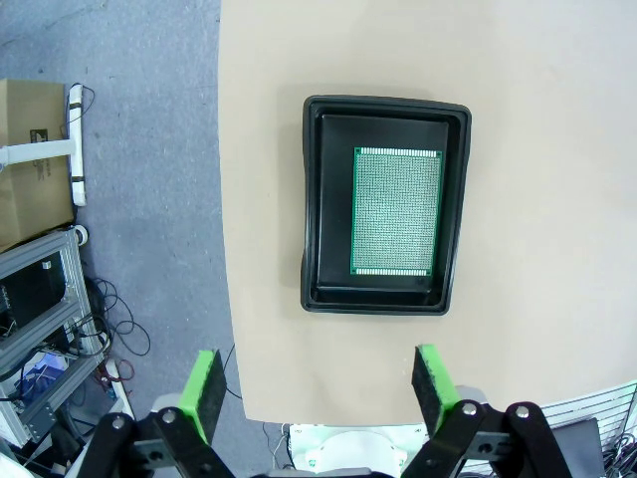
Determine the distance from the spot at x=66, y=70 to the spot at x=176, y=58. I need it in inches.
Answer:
20.1
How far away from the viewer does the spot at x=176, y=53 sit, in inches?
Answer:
43.1
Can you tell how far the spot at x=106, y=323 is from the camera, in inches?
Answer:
55.7
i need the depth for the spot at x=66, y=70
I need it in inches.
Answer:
42.9
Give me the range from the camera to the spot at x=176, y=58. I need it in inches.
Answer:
43.3
